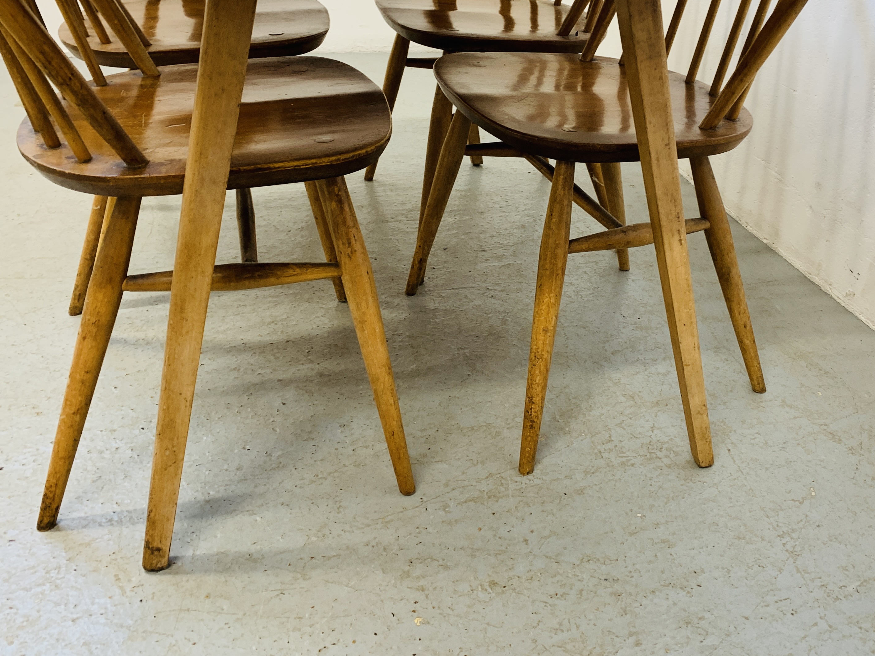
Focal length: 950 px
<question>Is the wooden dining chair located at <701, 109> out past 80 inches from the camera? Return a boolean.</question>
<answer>false</answer>
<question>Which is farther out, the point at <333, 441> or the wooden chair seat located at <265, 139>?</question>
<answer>the point at <333, 441></answer>
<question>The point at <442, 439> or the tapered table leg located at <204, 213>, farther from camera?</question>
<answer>the point at <442, 439></answer>
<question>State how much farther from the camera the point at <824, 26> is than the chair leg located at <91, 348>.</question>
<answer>23.4 inches</answer>
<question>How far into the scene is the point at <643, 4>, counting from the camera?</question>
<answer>40.6 inches</answer>
